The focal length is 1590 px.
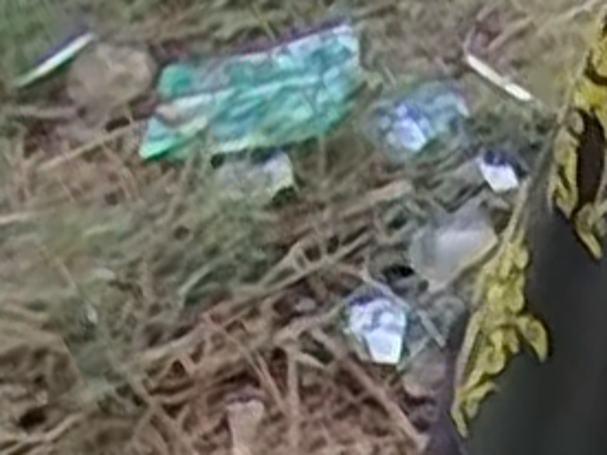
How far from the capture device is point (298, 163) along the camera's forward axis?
1164mm

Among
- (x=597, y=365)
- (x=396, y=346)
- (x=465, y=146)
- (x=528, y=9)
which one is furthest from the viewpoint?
(x=528, y=9)

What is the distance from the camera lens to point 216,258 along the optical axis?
109.0 cm

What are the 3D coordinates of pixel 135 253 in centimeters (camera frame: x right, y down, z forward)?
(-11.7, 1.8, 113.2)

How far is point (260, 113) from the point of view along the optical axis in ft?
3.95

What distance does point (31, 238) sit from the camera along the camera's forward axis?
115.6 centimetres

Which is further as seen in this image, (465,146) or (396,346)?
(465,146)

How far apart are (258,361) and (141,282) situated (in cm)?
10.6

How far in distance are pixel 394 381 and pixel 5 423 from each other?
0.816 ft

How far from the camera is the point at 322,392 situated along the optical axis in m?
1.01

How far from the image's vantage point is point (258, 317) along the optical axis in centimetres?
106.0

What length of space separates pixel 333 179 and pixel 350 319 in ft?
0.49

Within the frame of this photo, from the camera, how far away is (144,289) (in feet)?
3.57

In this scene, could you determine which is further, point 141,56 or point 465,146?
point 141,56

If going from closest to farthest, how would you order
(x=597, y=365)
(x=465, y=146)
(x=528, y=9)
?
1. (x=597, y=365)
2. (x=465, y=146)
3. (x=528, y=9)

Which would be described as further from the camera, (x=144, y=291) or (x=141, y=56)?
(x=141, y=56)

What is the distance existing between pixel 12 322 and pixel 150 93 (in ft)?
0.85

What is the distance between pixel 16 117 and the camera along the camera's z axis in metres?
1.27

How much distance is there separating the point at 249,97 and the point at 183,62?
0.272 ft

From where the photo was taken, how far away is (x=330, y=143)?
1.17m

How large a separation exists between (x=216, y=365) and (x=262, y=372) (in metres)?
0.03

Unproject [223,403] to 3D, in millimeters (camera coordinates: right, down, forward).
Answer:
(-51, 112, 1033)

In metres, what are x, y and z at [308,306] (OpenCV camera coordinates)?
(0.004, 0.052, 1.049)
